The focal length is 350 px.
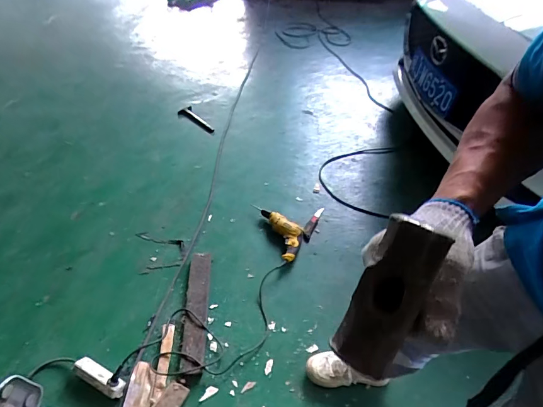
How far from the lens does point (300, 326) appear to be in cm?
123.8

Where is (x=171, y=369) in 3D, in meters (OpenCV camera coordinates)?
(-0.314, 0.522, 1.104)

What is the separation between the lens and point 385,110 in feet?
6.865

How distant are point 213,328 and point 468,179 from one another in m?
1.073

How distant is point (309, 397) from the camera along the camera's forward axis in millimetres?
1085

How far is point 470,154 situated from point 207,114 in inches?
94.21

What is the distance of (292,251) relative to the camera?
54.41 inches

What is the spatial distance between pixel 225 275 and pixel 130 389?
0.493m

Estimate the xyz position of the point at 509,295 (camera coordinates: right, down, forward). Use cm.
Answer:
(35.6, 13.8, 52.4)

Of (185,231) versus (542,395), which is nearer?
(542,395)

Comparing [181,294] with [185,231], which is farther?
[185,231]

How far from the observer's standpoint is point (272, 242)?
4.810ft

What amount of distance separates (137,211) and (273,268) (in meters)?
0.748

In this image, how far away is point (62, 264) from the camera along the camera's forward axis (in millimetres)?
1450

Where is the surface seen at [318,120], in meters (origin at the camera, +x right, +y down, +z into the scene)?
(0.279, -0.493, 2.091)

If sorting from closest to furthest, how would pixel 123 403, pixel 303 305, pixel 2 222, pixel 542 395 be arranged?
pixel 542 395, pixel 123 403, pixel 303 305, pixel 2 222

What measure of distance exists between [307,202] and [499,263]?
43.00 inches

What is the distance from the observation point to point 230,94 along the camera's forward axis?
2.674 meters

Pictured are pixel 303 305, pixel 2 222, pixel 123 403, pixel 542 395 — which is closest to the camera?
pixel 542 395

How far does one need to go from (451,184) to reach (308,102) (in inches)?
79.87

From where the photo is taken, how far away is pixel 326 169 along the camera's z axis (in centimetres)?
175.6

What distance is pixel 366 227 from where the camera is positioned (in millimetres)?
1510

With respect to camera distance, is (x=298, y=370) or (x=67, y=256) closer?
(x=298, y=370)
